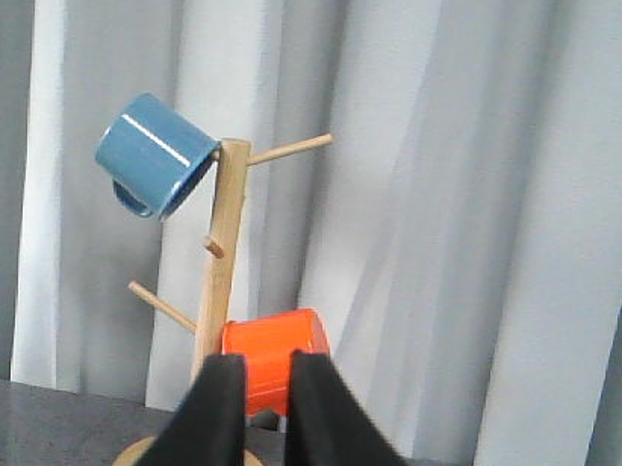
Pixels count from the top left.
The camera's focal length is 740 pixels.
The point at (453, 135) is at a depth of 61 centimetres.
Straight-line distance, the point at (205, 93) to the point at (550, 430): 42 centimetres.
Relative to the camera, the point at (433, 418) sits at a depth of 71 centimetres.
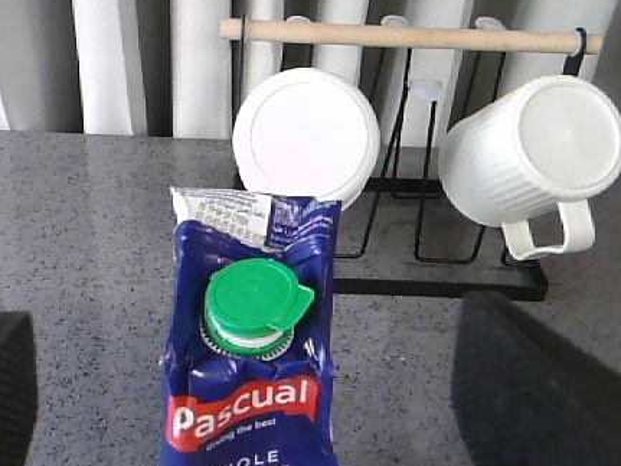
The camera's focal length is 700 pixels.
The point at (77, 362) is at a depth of 45 centimetres.
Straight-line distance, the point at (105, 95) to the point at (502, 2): 36 centimetres.
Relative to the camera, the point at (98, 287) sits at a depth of 50 centimetres.
